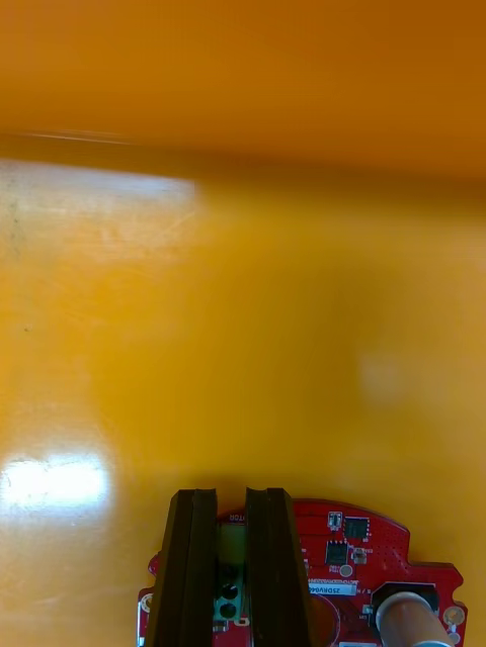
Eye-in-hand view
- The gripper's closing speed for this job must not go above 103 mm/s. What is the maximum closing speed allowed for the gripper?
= The gripper's closing speed is limited to 103 mm/s.
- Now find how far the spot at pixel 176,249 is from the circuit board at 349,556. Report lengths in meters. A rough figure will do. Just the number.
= 0.09
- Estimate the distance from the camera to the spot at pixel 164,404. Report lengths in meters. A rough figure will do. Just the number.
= 0.10
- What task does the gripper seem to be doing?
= Gripping or handling a red electronic part
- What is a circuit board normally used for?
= It holds and connects electronic components so they can work together.
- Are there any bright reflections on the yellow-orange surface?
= Yes, there is a bright white glare spot on the left side of the surface.
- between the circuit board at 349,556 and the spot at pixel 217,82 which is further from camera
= circuit board at 349,556
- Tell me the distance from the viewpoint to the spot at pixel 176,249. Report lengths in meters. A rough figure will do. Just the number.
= 0.09
